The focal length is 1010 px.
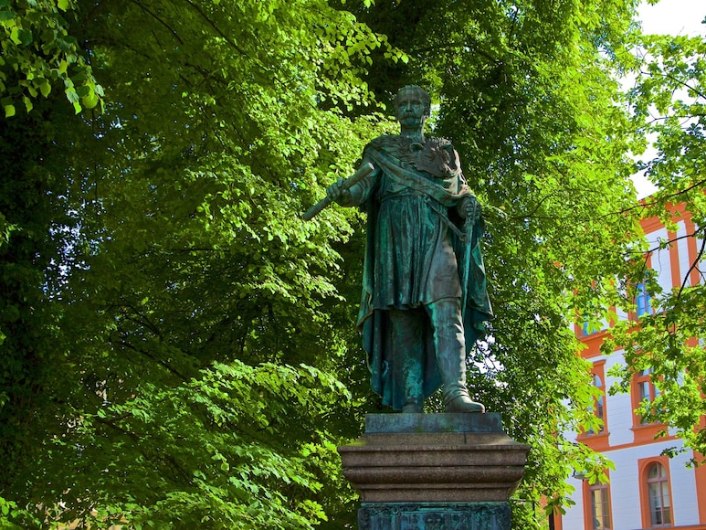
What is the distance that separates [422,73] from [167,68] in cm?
564

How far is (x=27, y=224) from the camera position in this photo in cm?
996

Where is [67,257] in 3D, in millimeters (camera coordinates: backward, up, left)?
(-10911, 83, 3051)

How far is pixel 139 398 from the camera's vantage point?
9.91 metres

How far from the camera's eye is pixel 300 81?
36.3ft

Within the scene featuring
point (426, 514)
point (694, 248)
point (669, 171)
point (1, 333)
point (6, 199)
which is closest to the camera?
point (426, 514)

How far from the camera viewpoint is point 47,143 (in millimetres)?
10397

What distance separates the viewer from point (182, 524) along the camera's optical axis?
924 cm

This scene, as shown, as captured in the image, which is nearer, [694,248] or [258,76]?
[258,76]

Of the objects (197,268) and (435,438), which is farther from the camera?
(197,268)

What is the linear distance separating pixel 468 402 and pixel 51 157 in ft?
21.5

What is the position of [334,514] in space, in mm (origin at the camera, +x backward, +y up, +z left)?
(-13958, -3425, 250)

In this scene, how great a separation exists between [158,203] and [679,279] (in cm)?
2698

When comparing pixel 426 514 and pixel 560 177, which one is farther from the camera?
pixel 560 177

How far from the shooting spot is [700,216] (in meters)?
17.5

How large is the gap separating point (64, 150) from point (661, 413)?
12.0m

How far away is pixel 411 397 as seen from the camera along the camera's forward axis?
214 inches

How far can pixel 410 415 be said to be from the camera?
16.8 feet

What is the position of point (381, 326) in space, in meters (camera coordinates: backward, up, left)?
(-5.68, -0.35, -0.16)

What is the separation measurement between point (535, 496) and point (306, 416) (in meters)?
3.80

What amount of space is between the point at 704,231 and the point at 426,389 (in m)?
12.9

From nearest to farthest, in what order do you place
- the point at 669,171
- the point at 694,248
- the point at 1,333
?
the point at 1,333
the point at 669,171
the point at 694,248

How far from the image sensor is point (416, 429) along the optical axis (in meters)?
5.10
